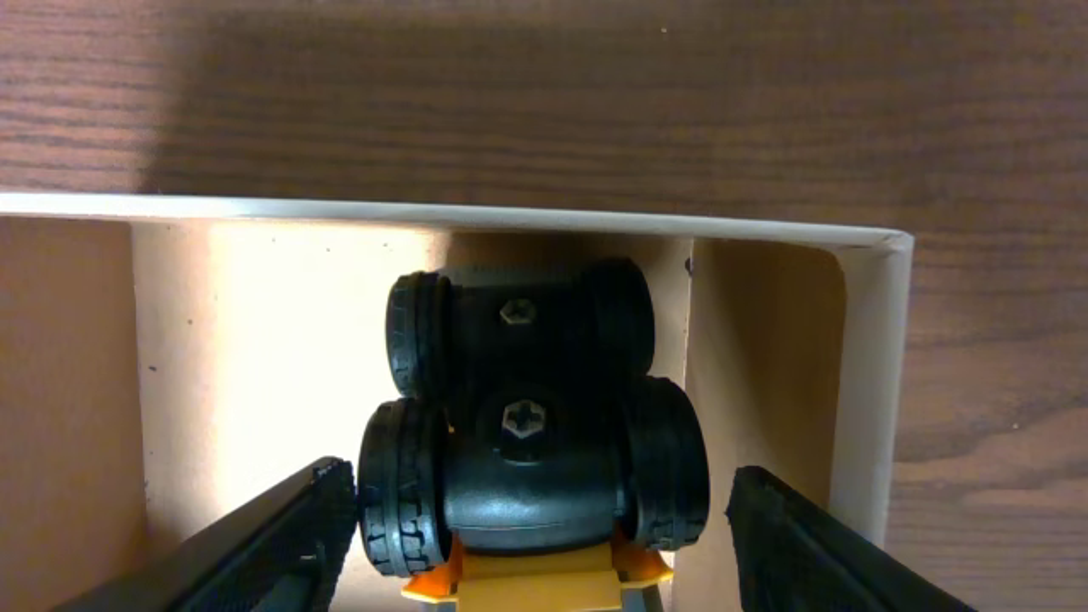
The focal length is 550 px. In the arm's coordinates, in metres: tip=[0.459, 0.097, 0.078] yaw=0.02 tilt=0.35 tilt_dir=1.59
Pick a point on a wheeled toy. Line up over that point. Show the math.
Wheeled toy: pixel (517, 417)
Where the gripper would land: (537, 503)
Error right in the image ≈ -0.004 m
Error up in the image ≈ 0.014 m
Image right, in the arm's axes = (cos(yaw), sin(yaw)) = (cos(0.02), sin(0.02)) = (1.000, 0.020)
Image up, in the arm's axes = (-sin(yaw), cos(yaw)) = (-0.020, 1.000)
Move = error right × image right + error up × image up = -0.004 × (1.000, 0.020) + 0.014 × (-0.020, 1.000) = (-0.004, 0.014) m
Goal = tip + move = (0.459, 0.097) + (-0.004, 0.014) = (0.455, 0.111) m
Length of the move = √((-0.004)² + 0.014²) = 0.015 m
Lined up already (within 0.02 m)? 0.015 < 0.02, so yes
